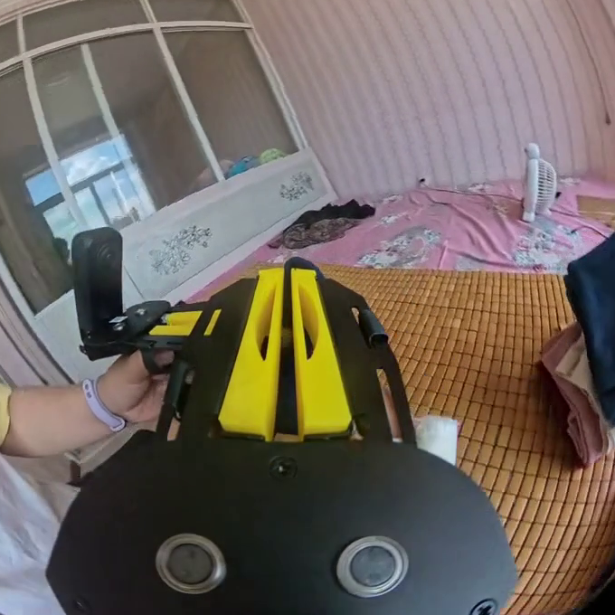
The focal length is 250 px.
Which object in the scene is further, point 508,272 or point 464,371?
point 508,272

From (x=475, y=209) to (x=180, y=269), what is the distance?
1.548 metres

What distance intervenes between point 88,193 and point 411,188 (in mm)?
2053

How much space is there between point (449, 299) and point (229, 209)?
50.79 inches

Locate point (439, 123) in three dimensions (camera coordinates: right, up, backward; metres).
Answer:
(0.880, 1.122, -1.215)

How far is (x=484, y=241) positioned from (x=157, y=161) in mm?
1690

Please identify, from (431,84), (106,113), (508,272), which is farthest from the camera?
(431,84)

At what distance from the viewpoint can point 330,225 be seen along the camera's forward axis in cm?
136.3

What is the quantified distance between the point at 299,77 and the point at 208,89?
72.4 cm

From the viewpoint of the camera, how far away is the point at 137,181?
109.8 centimetres

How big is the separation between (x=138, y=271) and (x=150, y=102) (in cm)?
104.7

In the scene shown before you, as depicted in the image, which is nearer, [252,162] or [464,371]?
[464,371]

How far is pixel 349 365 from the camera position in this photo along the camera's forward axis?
7.6cm

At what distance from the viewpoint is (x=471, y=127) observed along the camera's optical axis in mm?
1117

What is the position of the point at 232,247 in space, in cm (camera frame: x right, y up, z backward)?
(-45.2, 35.8, -145.4)

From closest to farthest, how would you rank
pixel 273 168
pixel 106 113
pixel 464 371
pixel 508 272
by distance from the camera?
pixel 464 371 → pixel 508 272 → pixel 106 113 → pixel 273 168

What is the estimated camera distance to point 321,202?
1.894 metres

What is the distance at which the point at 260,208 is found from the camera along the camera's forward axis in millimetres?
1546

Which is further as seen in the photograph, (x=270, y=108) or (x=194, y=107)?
(x=270, y=108)

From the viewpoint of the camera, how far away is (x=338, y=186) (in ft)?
6.417

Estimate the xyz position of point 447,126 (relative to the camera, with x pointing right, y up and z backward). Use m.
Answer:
(0.922, 1.097, -1.203)

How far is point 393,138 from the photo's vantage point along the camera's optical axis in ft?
4.776

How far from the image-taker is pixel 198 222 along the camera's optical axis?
4.241 feet
